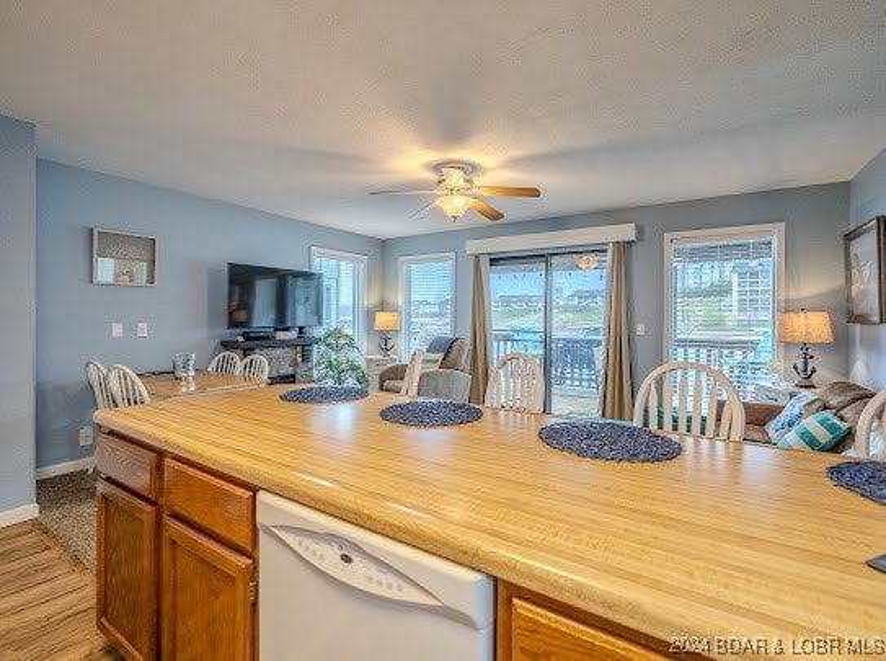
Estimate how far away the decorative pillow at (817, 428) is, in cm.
226.9
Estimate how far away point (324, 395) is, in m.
2.035
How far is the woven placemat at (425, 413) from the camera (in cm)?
166.9
